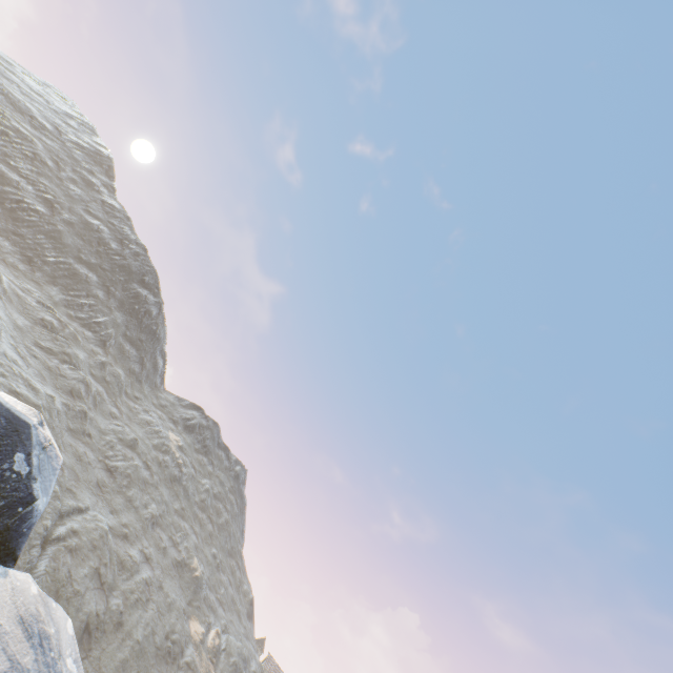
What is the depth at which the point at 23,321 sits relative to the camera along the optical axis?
44.6 m

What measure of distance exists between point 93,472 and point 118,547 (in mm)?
9684

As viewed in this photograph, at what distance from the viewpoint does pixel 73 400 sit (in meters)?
45.0

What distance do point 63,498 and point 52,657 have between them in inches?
1080

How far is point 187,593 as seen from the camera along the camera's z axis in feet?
165

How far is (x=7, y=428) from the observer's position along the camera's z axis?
43.2 feet

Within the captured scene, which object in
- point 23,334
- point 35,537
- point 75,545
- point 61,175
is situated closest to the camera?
point 35,537

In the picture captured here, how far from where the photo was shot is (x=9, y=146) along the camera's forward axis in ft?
202

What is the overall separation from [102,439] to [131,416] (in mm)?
18168

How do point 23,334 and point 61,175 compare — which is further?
point 61,175

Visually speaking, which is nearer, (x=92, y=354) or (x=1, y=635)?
(x=1, y=635)

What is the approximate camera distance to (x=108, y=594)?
30.8 metres

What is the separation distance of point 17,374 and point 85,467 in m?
13.8

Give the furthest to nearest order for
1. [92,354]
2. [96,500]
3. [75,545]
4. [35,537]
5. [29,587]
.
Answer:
[92,354] > [96,500] > [75,545] > [35,537] > [29,587]

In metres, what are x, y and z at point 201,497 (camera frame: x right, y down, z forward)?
(-31.82, 38.02, 79.25)

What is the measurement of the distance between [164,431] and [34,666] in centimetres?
7364

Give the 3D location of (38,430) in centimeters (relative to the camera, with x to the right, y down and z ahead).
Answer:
(-1260, 398, 1422)

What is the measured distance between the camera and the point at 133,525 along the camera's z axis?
142ft

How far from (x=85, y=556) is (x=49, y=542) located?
4325mm

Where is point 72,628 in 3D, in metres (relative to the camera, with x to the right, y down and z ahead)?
(-9.86, 10.88, 12.55)

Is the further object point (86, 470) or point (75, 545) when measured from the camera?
point (86, 470)

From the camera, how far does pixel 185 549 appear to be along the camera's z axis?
56.4m

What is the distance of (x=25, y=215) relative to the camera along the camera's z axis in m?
59.9
